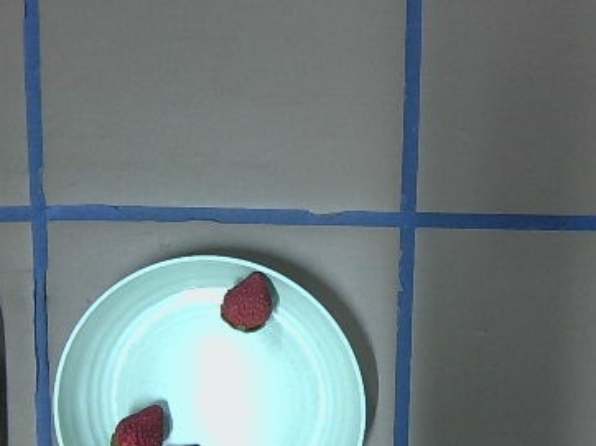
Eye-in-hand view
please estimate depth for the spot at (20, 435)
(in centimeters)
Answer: I'd say 52.8 cm.
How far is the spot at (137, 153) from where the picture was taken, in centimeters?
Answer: Maybe 50.7 cm.
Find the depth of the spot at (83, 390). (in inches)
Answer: The depth is 19.9 in.
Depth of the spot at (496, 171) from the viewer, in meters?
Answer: It's 0.480 m away.
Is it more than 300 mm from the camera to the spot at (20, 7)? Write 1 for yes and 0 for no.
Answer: 1
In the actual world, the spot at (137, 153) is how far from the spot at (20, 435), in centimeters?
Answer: About 20.5 cm, straight-line.
